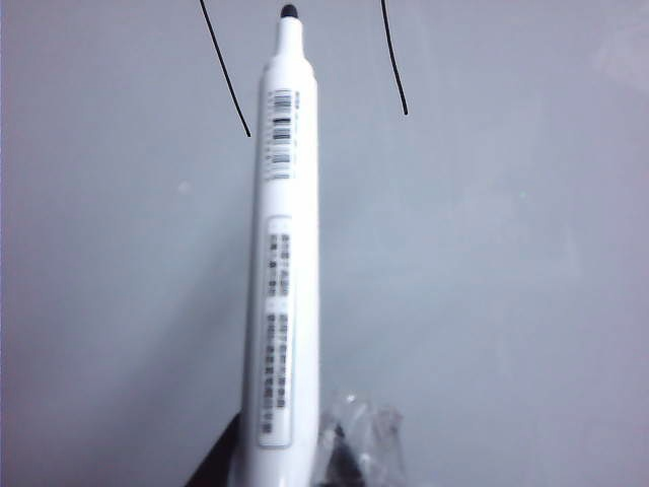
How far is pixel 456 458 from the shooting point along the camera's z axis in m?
0.356

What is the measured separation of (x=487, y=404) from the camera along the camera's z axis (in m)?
0.324

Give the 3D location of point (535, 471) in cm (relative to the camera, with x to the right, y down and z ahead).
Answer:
(15.2, 16.9, 34.2)

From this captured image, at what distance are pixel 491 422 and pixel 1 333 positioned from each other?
35.3 cm

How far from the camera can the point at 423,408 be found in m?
0.341

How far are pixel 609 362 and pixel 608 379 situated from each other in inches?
0.49

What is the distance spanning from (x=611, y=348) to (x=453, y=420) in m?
0.118

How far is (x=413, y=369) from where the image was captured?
1.072 feet

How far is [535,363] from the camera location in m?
0.301

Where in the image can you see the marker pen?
(282,255)

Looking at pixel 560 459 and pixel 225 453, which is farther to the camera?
pixel 560 459

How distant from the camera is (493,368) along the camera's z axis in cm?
31.0

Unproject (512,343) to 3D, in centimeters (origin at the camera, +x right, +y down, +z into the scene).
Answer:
(11.8, 6.6, 30.0)

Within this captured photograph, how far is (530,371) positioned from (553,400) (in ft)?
0.088

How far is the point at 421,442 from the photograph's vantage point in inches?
14.14

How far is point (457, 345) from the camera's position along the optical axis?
12.21 inches

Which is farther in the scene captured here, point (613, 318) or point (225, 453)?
point (613, 318)

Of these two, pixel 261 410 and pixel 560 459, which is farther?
pixel 560 459
